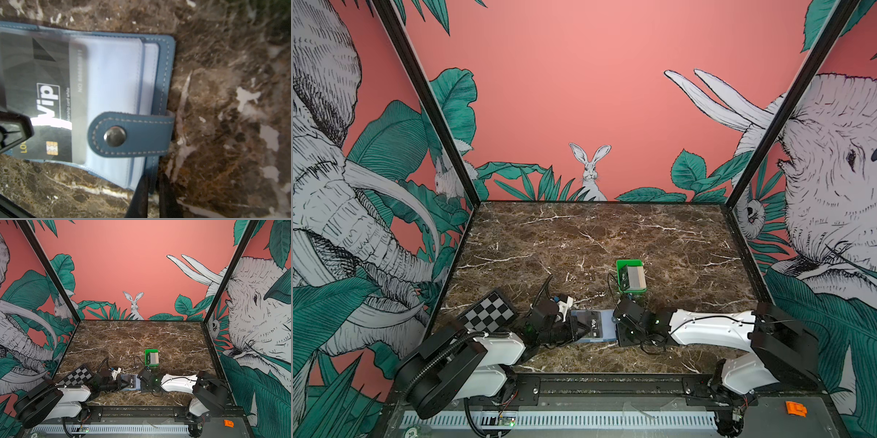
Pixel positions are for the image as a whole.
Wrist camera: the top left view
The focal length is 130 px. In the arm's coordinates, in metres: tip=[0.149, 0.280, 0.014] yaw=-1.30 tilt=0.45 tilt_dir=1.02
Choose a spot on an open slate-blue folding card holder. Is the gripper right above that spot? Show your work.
Open slate-blue folding card holder: pixel (108, 87)
Where the gripper would land: (151, 181)
Error right in the image ≈ -0.026 m
Error up in the image ≈ 0.063 m
Image right, in the arm's axes = (cos(yaw), sin(yaw)) = (cos(-1.30), sin(-1.30)) = (0.267, -0.964)
Image up, in the arm's axes = (-sin(yaw), cos(yaw)) = (0.964, 0.267)
Move = error right × image right + error up × image up = -0.026 × (0.267, -0.964) + 0.063 × (0.964, 0.267) = (0.054, 0.042) m
New position = tip + move = (0.149, 0.280) + (0.054, 0.042) = (0.203, 0.322) m
Distance to move = √(0.054² + 0.042²) = 0.068 m
Lined up (within 0.02 m)? 0.068 ≥ 0.02, so no
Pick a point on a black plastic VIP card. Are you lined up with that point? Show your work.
Black plastic VIP card: pixel (47, 76)
Where the gripper would land: (151, 181)
Error right in the image ≈ -0.073 m
Error up in the image ≈ 0.070 m
Image right, in the arm's axes = (cos(yaw), sin(yaw)) = (cos(-1.30), sin(-1.30)) = (0.267, -0.964)
Image up, in the arm's axes = (-sin(yaw), cos(yaw)) = (0.964, 0.267)
Move = error right × image right + error up × image up = -0.073 × (0.267, -0.964) + 0.070 × (0.964, 0.267) = (0.048, 0.089) m
New position = tip + move = (0.149, 0.280) + (0.048, 0.089) = (0.197, 0.369) m
Distance to move = √(0.048² + 0.089²) = 0.101 m
Lined up (within 0.02 m)? 0.101 ≥ 0.02, so no
